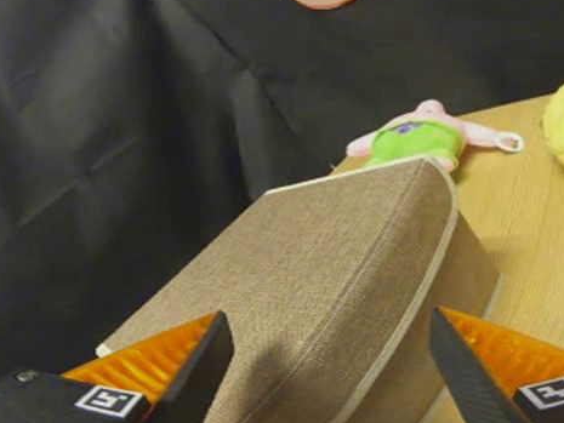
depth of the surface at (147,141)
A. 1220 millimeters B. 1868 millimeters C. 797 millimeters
C.
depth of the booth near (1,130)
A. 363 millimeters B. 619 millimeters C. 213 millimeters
B.
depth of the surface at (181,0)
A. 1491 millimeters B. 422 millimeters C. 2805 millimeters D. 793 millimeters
D.
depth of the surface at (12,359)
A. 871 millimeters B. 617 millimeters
B.
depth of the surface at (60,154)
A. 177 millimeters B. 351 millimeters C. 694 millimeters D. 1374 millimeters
C.
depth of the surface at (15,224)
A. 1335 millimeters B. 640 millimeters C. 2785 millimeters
B.
